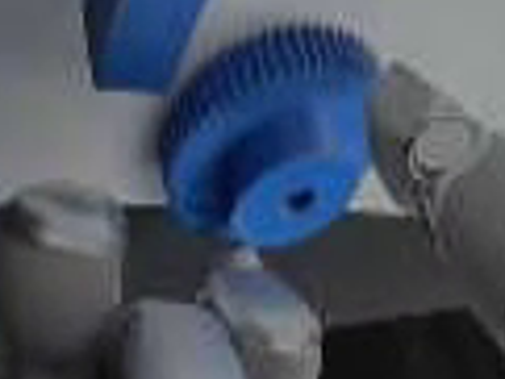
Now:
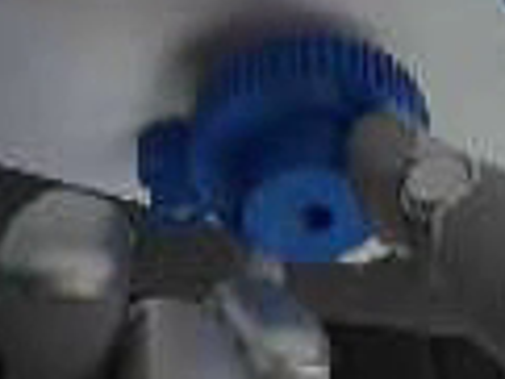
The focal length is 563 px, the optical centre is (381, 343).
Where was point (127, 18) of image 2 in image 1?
out of view
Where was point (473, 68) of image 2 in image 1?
out of view
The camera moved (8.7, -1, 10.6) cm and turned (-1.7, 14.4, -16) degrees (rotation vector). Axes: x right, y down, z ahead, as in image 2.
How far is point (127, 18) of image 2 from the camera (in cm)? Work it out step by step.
In image 1: out of view, so can't triangulate
Estimated depth ≈ 10.2 cm
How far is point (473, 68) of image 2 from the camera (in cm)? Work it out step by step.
In image 1: out of view, so can't triangulate
Estimated depth ≈ 14.5 cm
